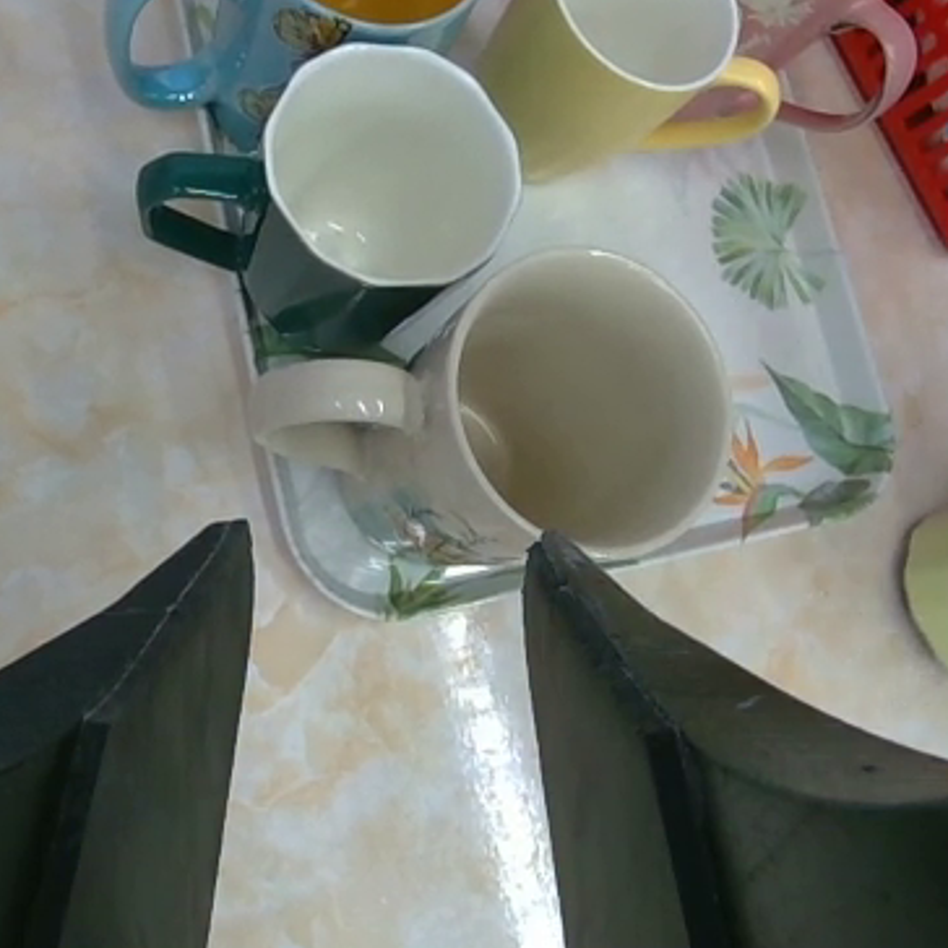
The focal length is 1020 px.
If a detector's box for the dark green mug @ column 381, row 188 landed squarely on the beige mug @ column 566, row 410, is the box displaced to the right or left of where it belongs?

Right

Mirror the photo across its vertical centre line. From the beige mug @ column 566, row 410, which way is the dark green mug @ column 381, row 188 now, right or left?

Right

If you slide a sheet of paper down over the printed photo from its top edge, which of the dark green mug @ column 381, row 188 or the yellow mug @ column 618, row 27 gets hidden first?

The yellow mug

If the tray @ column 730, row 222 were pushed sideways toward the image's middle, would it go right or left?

Left

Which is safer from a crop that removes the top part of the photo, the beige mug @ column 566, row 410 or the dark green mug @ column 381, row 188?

The beige mug

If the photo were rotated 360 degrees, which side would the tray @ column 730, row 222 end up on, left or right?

Right

